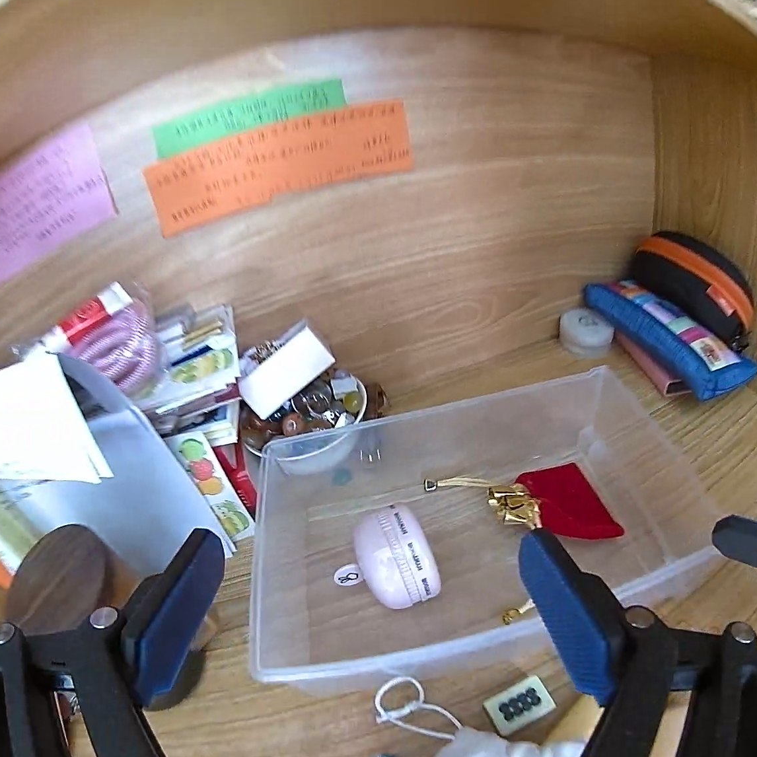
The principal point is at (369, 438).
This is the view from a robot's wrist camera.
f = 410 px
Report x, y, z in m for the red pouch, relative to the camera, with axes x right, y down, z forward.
[0.141, 0.056, 0.260]
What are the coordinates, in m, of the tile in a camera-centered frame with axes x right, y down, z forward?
[0.079, 0.150, 0.169]
